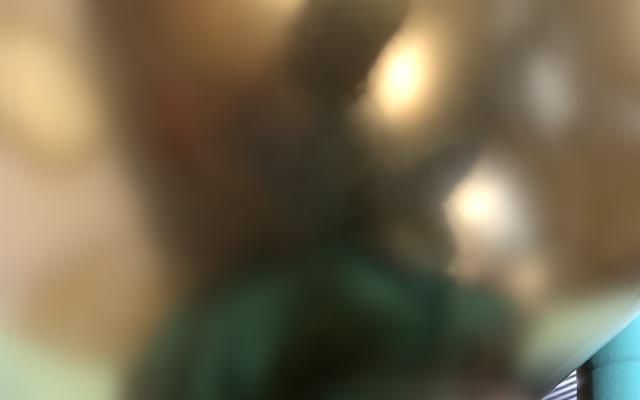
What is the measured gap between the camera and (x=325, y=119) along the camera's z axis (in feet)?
0.08

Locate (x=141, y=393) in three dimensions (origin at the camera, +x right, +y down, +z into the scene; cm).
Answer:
(-1.4, 1.6, 3.6)

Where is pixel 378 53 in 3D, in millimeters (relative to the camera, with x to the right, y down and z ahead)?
(3, -7, 23)

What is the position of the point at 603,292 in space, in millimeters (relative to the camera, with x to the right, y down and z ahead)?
(21, 7, 34)

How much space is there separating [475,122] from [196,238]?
1.8 cm

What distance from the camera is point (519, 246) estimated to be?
0.092 feet

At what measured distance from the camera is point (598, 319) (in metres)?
0.04

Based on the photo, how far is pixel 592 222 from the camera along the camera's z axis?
0.03 metres

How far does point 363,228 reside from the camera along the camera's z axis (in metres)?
0.03

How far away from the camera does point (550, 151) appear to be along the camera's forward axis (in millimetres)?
25

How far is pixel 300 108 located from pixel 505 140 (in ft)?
0.04

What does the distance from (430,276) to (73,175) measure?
2.3 centimetres

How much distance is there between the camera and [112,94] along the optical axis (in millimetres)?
25

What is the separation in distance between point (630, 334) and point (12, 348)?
2.76 inches

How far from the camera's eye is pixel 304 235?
0.087ft

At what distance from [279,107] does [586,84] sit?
1.7 cm

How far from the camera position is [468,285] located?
0.095ft
